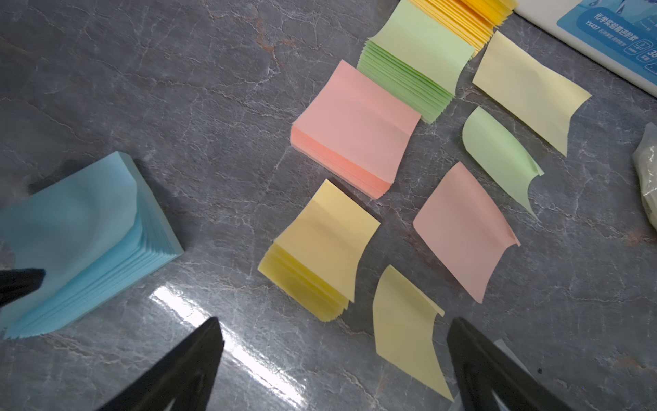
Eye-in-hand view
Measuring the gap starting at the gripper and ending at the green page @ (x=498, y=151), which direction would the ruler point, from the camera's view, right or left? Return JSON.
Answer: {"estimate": "right"}
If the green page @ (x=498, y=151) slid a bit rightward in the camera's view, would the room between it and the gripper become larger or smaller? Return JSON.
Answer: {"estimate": "larger"}
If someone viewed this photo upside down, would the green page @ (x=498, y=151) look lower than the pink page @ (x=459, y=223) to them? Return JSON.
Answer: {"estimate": "yes"}
